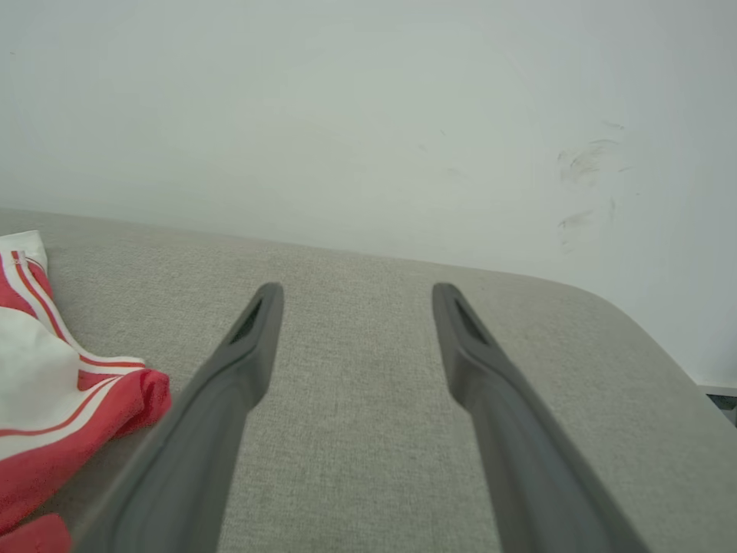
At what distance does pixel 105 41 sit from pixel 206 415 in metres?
0.63

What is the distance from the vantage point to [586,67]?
1.642 ft

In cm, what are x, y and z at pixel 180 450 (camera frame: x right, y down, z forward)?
(-3.2, 3.0, 6.3)

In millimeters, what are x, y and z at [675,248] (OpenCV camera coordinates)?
(507, -46, 625)

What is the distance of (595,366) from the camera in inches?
12.79

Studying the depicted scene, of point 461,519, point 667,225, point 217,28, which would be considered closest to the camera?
point 461,519

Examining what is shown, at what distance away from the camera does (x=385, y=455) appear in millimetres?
216

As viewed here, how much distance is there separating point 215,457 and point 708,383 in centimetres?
102.9

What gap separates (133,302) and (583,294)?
0.47 m

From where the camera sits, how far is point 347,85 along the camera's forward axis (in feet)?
1.68

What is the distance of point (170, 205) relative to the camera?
59.3cm

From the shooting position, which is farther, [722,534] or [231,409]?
[722,534]

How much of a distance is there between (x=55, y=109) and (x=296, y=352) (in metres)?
0.57

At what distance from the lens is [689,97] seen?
0.52m

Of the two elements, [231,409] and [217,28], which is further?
[217,28]

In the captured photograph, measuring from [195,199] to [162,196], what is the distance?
54 millimetres

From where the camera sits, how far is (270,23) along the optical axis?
476mm

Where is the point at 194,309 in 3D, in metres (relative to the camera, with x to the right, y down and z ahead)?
(-0.137, 0.026, 0.291)

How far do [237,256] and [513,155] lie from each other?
41.9cm

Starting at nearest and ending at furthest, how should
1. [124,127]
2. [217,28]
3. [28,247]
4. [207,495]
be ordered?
[207,495], [28,247], [217,28], [124,127]

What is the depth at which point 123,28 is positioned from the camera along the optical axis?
1.559 ft

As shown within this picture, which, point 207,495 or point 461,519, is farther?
point 461,519

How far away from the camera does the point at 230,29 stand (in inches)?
18.81
